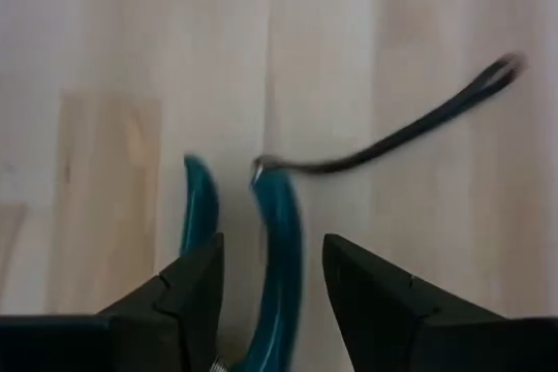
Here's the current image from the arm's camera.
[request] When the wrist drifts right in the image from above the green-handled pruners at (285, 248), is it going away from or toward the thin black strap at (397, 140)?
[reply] toward
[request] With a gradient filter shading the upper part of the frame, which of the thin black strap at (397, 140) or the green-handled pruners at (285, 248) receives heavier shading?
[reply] the thin black strap
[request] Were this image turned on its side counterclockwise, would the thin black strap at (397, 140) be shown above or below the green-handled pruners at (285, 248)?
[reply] above
